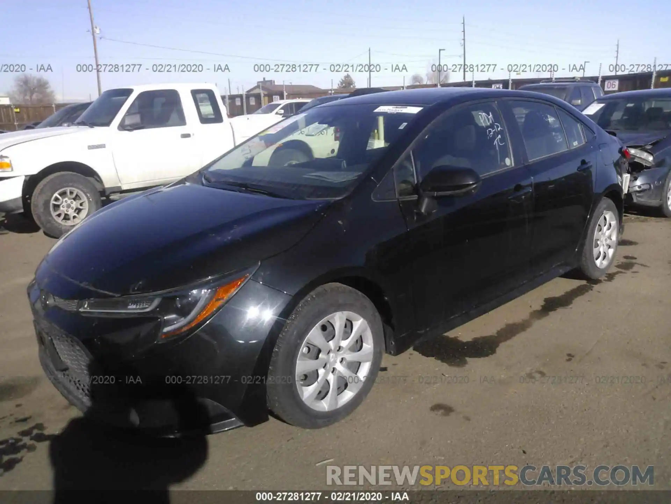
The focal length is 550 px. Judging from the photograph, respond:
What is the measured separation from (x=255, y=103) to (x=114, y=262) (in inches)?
1248

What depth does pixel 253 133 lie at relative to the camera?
9.04 metres

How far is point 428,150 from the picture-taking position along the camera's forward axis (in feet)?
10.9

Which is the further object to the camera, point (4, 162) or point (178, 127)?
point (178, 127)

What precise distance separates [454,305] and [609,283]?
230 cm

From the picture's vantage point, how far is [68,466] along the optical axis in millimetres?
2623

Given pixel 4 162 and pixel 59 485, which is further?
pixel 4 162

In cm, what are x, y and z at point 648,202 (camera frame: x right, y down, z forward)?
(397, -63, 697)

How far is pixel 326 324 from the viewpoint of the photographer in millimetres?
2770

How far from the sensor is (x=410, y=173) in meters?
3.20

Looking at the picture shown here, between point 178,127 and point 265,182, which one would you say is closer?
point 265,182

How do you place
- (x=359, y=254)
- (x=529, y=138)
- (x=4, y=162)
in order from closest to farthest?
1. (x=359, y=254)
2. (x=529, y=138)
3. (x=4, y=162)

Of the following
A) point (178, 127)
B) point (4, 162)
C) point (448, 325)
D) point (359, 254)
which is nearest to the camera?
point (359, 254)

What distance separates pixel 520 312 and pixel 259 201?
2.39 meters

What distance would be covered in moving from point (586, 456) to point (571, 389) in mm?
635

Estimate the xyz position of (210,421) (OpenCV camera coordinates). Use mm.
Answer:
(-561, 757, 2463)

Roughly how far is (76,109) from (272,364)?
38.7 feet

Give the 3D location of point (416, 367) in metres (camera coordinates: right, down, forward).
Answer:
(0.52, 0.74, 3.52)

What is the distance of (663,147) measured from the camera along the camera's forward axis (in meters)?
6.97

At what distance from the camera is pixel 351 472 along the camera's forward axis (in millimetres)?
2588

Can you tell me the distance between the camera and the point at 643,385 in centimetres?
327

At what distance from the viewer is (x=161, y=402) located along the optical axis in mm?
2402

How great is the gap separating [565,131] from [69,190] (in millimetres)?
5830
